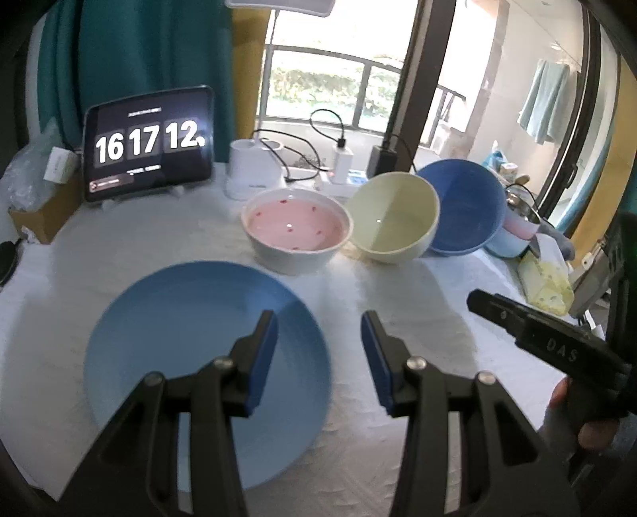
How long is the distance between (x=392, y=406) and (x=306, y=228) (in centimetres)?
26.3

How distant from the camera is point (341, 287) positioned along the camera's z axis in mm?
269

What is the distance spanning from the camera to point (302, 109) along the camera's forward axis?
170.2cm

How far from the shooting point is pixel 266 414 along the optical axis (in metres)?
0.150

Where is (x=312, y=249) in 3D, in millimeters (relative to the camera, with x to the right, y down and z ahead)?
(-5, -8, 299)

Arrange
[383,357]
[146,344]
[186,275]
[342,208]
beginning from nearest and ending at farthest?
[383,357] < [146,344] < [186,275] < [342,208]

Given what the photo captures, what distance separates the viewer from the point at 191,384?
70 mm

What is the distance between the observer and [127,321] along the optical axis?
162 mm

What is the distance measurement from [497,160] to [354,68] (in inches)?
64.88

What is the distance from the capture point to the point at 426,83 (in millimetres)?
411

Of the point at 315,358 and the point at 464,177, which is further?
the point at 464,177

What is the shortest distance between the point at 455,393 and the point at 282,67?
2.007m

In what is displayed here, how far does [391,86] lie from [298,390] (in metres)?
2.180

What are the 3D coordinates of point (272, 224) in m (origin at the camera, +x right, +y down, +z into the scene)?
(-0.054, -0.039, 0.294)

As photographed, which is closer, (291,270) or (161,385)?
(161,385)

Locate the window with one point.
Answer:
(331, 79)

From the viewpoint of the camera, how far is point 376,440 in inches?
5.97

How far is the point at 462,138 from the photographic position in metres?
1.766
